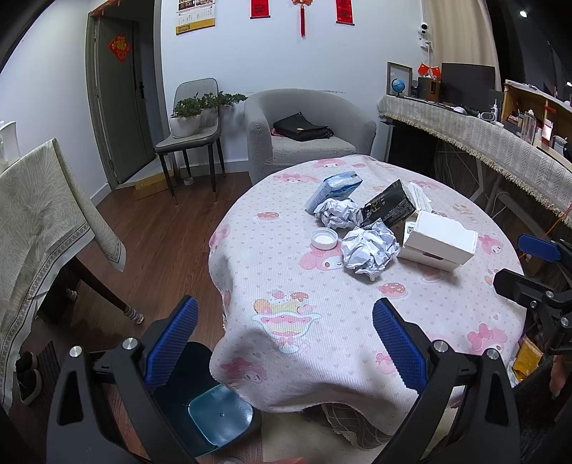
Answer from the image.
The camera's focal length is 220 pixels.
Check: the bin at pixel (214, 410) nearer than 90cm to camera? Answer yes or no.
Yes.
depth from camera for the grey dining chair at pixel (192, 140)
114.0cm.
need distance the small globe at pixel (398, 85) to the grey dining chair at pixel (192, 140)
154.2cm.
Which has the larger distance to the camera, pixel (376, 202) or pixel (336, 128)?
Pixel (336, 128).
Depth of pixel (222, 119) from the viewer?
147.0cm.
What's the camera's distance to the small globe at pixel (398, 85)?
121.5cm.
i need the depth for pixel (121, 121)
162.5cm.
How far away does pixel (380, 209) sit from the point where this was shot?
23.3cm.
